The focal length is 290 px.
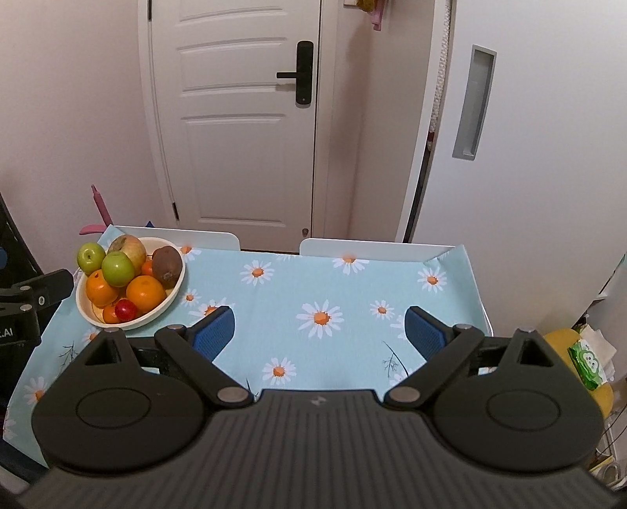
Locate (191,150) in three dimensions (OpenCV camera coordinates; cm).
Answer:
(-60.8, -44.5, 125.9)

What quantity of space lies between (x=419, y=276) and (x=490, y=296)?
0.354 m

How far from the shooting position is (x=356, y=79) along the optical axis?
3.431 ft

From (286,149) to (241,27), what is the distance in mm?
592

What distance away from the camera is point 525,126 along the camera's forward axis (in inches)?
15.47

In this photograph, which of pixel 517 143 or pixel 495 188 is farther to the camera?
pixel 495 188

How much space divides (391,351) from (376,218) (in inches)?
18.56

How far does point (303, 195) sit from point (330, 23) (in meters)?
0.811

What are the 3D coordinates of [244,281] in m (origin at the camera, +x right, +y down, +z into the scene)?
(-0.115, 0.059, 0.441)

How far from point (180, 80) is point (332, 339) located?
49.40 inches

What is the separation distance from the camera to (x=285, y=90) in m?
1.088

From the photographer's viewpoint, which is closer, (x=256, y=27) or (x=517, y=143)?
(x=517, y=143)

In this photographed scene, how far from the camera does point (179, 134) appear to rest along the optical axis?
3.961 ft

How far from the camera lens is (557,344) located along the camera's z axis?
27.07 inches

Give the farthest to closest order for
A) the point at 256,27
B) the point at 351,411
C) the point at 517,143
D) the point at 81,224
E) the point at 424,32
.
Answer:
the point at 256,27 > the point at 81,224 > the point at 517,143 > the point at 424,32 > the point at 351,411

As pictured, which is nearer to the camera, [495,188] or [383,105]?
[495,188]

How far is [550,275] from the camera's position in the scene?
2.022 ft

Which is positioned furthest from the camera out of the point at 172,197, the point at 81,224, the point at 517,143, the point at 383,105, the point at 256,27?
the point at 172,197

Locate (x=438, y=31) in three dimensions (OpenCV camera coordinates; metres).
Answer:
(0.175, -0.310, 0.318)

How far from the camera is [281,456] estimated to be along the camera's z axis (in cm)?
4.0

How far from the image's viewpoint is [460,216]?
518mm

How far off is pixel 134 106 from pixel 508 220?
56.64 inches

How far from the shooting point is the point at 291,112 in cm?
114.9
